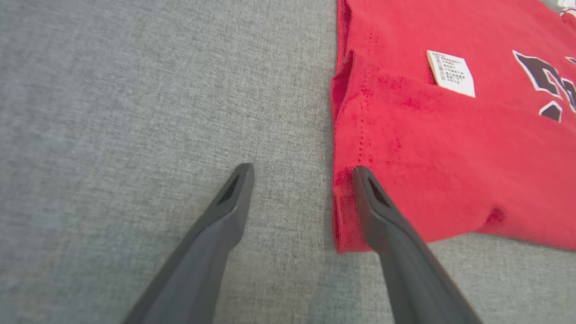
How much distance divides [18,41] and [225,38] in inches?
2.82

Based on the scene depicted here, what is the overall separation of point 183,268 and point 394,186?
3.59 inches

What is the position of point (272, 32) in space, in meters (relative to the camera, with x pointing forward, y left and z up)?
(0.115, 0.007, 0.060)

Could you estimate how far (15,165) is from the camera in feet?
0.246

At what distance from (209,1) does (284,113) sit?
0.060 meters

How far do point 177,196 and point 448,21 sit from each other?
19.9cm

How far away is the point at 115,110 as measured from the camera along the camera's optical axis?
0.087 m

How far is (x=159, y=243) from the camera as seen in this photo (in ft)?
0.267

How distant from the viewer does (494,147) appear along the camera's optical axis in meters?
0.138

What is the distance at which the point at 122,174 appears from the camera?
0.083m

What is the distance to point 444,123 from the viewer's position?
0.435 ft

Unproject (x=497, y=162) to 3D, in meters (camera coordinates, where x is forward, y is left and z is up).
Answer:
(0.136, -0.119, 0.000)

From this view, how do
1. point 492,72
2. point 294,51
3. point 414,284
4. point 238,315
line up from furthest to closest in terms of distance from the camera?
point 492,72
point 294,51
point 238,315
point 414,284

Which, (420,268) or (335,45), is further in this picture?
(335,45)

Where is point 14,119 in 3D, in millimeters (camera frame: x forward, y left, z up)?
(78, 87, 14)

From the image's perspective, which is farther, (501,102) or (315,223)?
(501,102)

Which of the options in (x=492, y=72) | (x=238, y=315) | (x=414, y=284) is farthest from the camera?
(x=492, y=72)

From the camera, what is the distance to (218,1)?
110mm

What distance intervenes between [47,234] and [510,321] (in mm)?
198

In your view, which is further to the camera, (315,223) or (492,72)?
(492,72)

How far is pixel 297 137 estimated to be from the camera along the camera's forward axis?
10.5 centimetres

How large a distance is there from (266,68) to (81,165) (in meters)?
0.076

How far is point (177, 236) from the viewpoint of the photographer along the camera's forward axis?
0.275 feet
